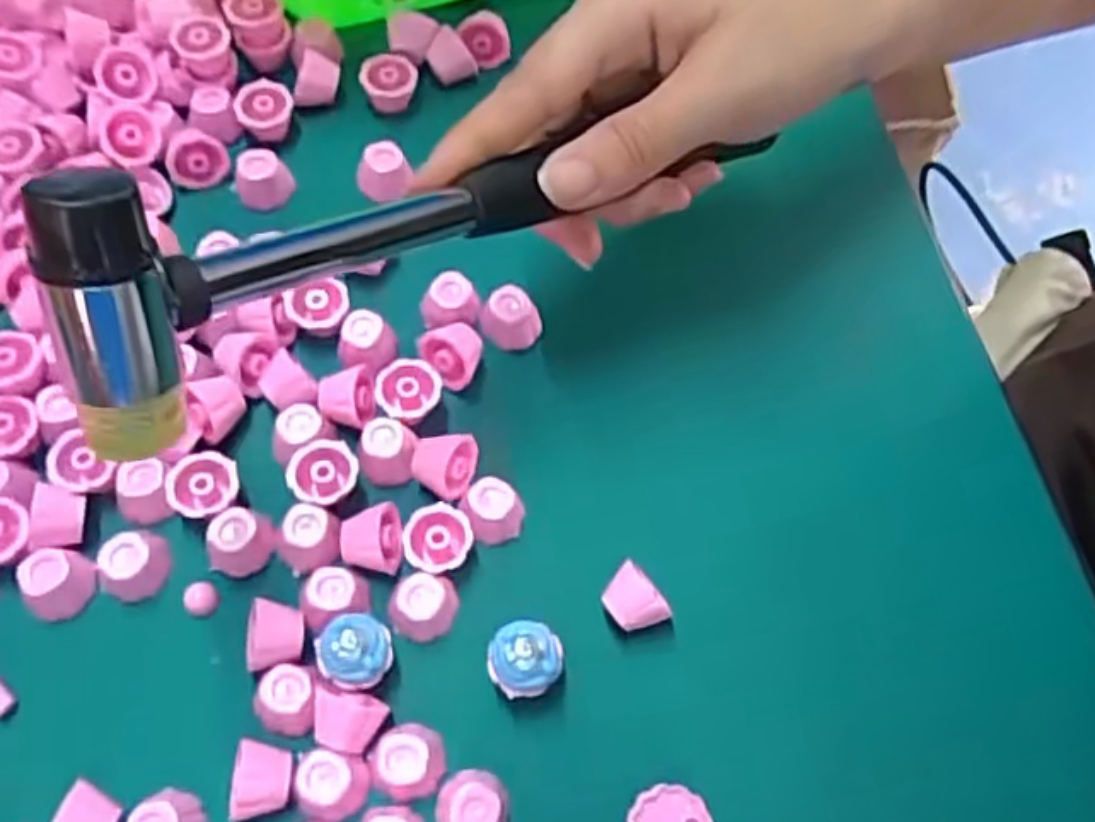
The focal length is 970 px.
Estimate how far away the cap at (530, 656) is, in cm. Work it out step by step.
Edges: (525, 619), (525, 701)
Actual size ≈ 2.3 cm
Size in pixels = 701 - 619 = 82 px
Distance from the camera = focal length * actual size / size in pixels = 970 * 2.3 / 82 = 27.2 cm
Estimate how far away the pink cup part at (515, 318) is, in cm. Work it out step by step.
Edges: (511, 283), (511, 352)
Actual size ≈ 2.3 cm
Size in pixels = 352 - 283 = 69 px
Distance from the camera = focal length * actual size / size in pixels = 970 * 2.3 / 69 = 32.3 cm
